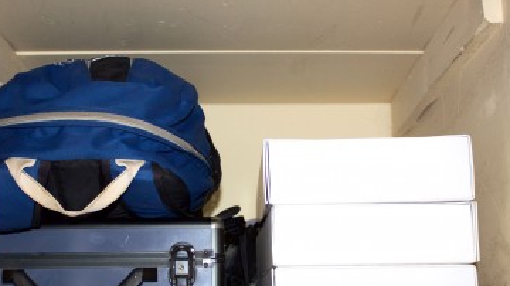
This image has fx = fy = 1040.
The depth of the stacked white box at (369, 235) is 1.37 m.
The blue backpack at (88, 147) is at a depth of 1.37 m.
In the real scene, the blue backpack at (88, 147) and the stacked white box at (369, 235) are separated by 0.39 m, point to point.
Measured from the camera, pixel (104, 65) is 1.46 m away.
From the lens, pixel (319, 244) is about 1.37 m away.
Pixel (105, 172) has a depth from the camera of 1.37 m.
